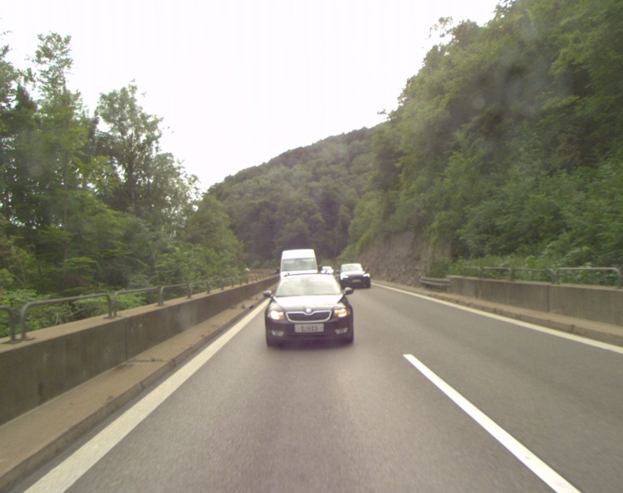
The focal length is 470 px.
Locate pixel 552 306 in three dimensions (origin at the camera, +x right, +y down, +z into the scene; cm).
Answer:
(586, 149, 1156)

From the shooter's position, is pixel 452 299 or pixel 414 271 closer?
pixel 452 299

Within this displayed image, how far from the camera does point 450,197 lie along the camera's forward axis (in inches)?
1093

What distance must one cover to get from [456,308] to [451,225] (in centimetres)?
1093

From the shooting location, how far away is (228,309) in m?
16.9

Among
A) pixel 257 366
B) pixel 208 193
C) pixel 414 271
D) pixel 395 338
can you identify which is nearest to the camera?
pixel 257 366

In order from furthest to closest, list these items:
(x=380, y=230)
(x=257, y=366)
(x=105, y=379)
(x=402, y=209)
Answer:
(x=380, y=230)
(x=402, y=209)
(x=257, y=366)
(x=105, y=379)

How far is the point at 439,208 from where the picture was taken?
27014 millimetres

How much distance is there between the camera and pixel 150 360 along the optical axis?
8.06 metres

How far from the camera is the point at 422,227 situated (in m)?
29.5

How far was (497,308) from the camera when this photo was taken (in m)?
14.3

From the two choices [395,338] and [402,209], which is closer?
[395,338]

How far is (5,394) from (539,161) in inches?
957

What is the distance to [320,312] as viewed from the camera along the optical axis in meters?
10.1

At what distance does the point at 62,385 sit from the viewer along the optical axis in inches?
213

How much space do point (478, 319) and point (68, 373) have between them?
10.7 meters

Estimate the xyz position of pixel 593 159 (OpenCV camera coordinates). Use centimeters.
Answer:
(1276, -387, 2192)

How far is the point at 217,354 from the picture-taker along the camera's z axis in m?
9.34

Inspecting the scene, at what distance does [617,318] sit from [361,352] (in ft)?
16.3

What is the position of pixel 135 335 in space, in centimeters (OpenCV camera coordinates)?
(-299, 151, 780)

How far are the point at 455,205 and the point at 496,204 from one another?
2.82m

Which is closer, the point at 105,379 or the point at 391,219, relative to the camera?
the point at 105,379

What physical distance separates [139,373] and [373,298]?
15592 millimetres
